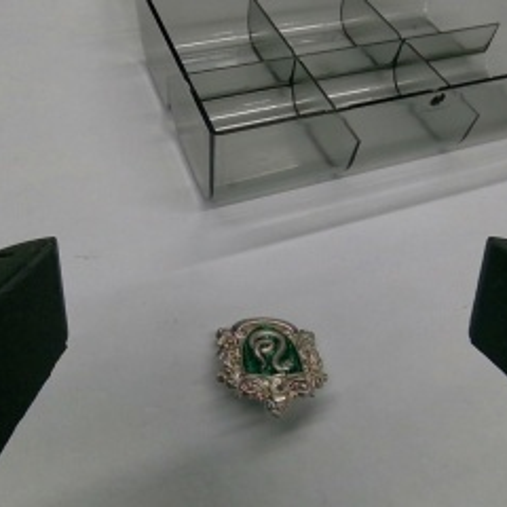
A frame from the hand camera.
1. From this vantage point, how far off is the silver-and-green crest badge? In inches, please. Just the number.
5.6
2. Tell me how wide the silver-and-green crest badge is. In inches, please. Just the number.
1.2
